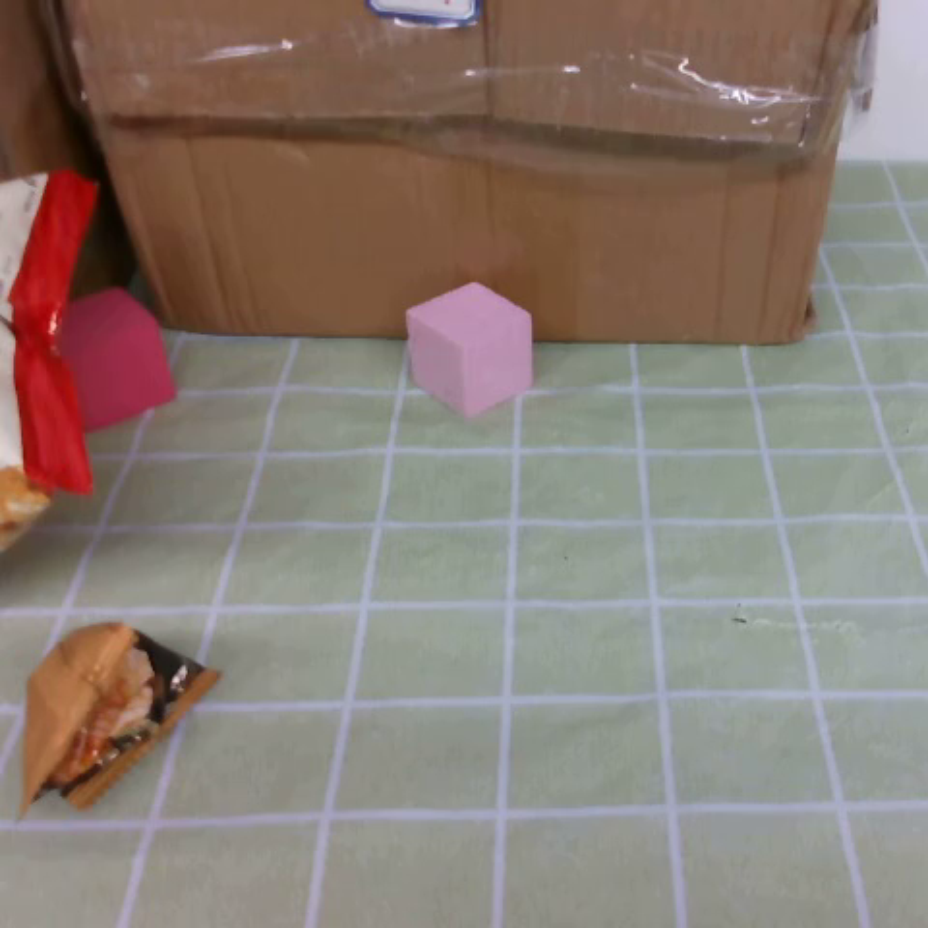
Do you think the orange-brown packet or the pink cube is closer to the camera?
The orange-brown packet.
What does the pink cube measure across?
4.9 centimetres.
